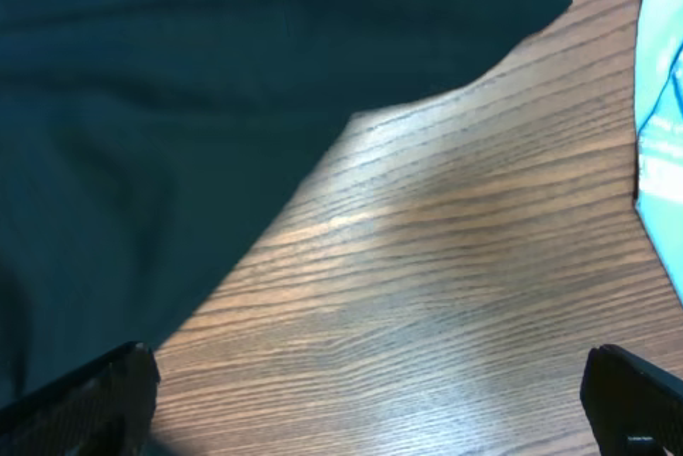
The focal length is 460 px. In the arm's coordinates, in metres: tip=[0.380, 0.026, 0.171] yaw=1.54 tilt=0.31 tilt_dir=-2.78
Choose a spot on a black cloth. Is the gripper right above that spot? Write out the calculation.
Black cloth: at (152, 74)
Spot straight below the gripper: (407, 216)
Offset right in the image: about -0.159 m
Offset up in the image: about 0.084 m
Image right, in the arm's axes = (cos(yaw), sin(yaw)) = (cos(1.54), sin(1.54)) = (0.031, 1.000)
Image up, in the arm's axes = (-sin(yaw), cos(yaw)) = (-1.000, 0.031)
Move = offset right * image right + offset up * image up = -0.159 * (0.031, 1.000) + 0.084 * (-1.000, 0.031) = (-0.089, -0.156) m
Target = tip + move = (0.380, 0.026) + (-0.089, -0.156) = (0.291, -0.130) m
Length of the move = sqrt((-0.089)^2 + (-0.156)^2) = 0.180 m
Lined up (within 0.02 m)? 0.180 >= 0.02, so no
